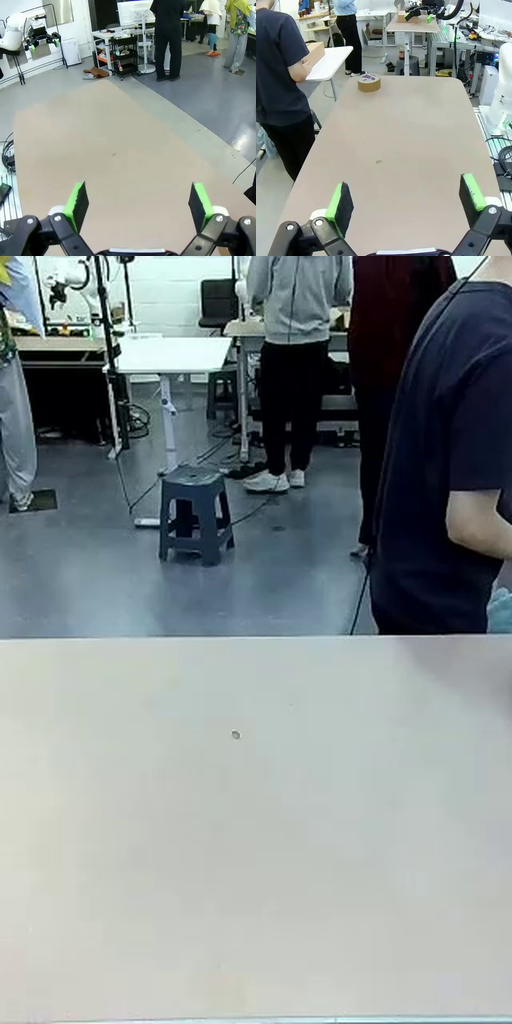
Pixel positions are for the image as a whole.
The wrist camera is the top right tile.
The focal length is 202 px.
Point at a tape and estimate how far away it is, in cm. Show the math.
Position in the image: (369, 82)
Opposite edges: (357, 83), (380, 83)
Span in the image = 380 − 357 = 23 px
Actual span ≈ 10.4 cm
Distance from the camera = focal length × actual span ÷ span in the image = 202 × 10.4 ÷ 23 = 91.3 cm
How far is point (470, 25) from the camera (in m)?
2.572
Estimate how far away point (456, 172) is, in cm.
55.9
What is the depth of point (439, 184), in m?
0.530
